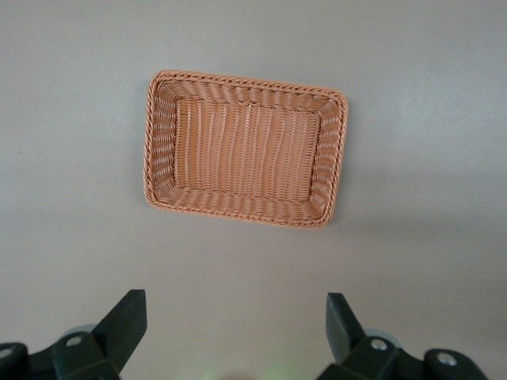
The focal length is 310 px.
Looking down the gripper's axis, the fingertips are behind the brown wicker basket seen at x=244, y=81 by three hundred seventy millimetres.
